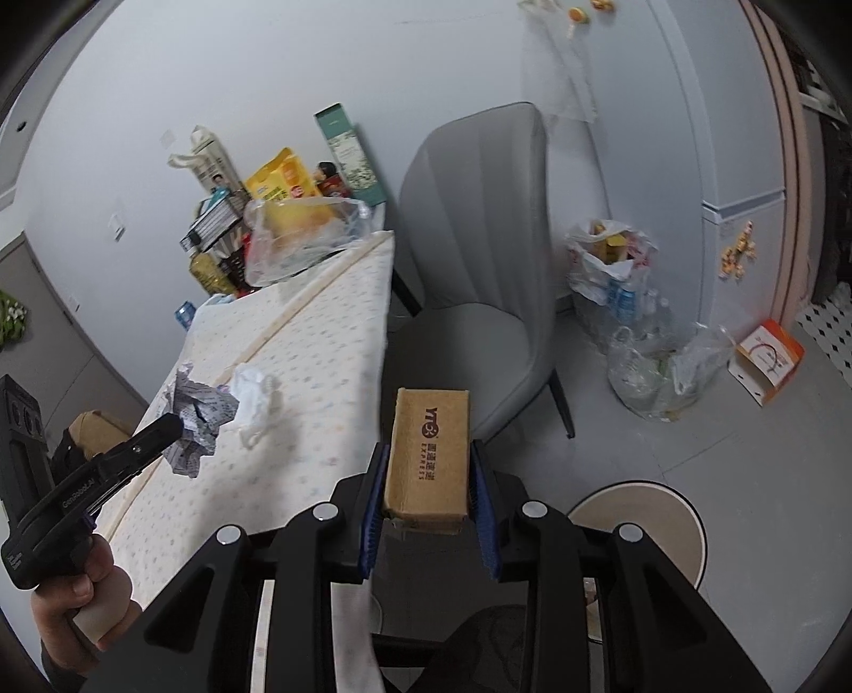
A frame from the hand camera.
<question>I'm trying to tell which is farther from the camera, the white tissue at (250, 386) or the small brown cardboard box at (430, 441).
Options: the white tissue | the small brown cardboard box</question>
<answer>the white tissue</answer>
<question>Estimate the real-world distance between the white tissue at (250, 386) and the plastic bag at (294, 234).
Options: 7.9 cm | 16.3 cm | 33.8 cm</question>
<answer>33.8 cm</answer>
<question>Looking at the small brown cardboard box at (430, 441), how wide is it?
Options: 7.4 cm | 2.5 cm | 4.3 cm</question>
<answer>2.5 cm</answer>
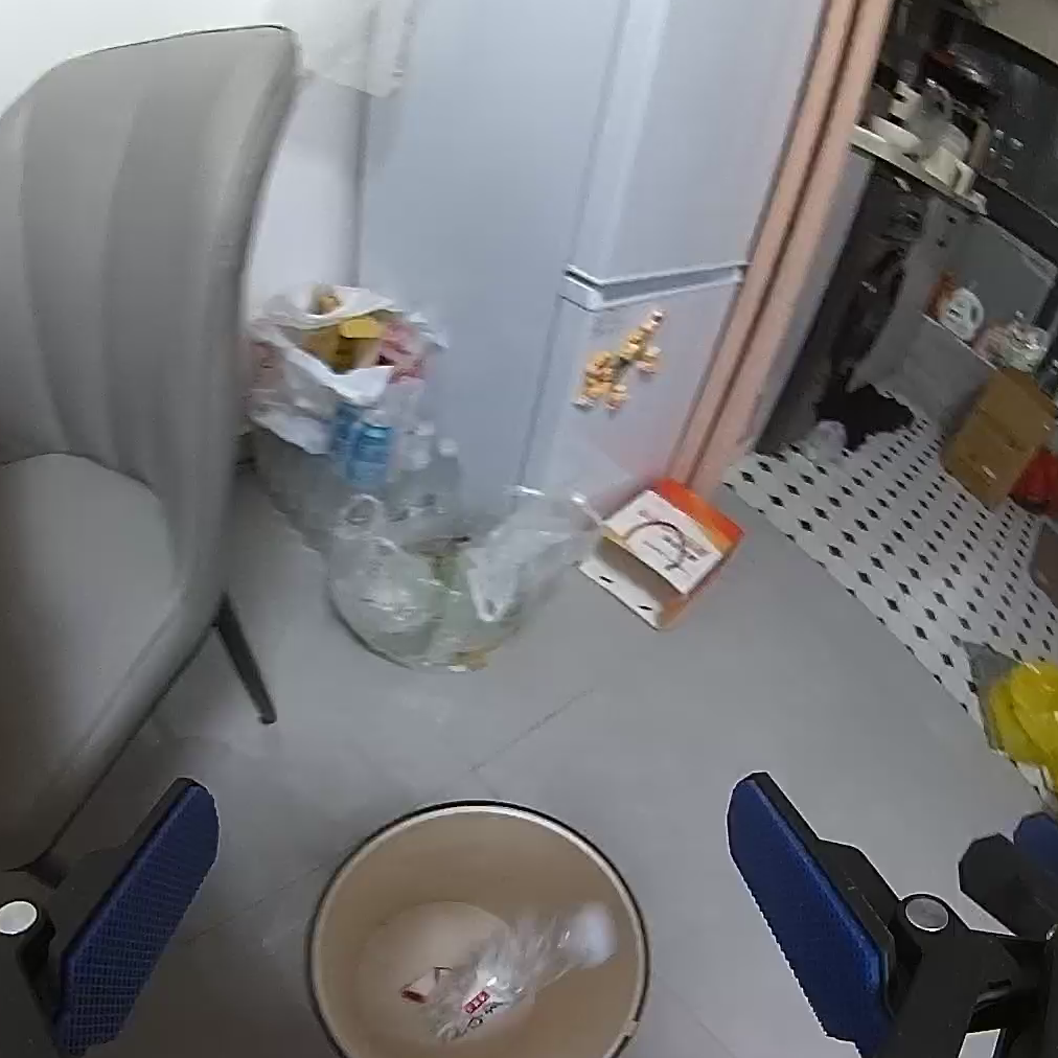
<question>Looking at the small cardboard box at (669, 539), how wide is it?
Options: 46.1 cm | 20.5 cm | 69.1 cm | 30.7 cm</question>
<answer>20.5 cm</answer>
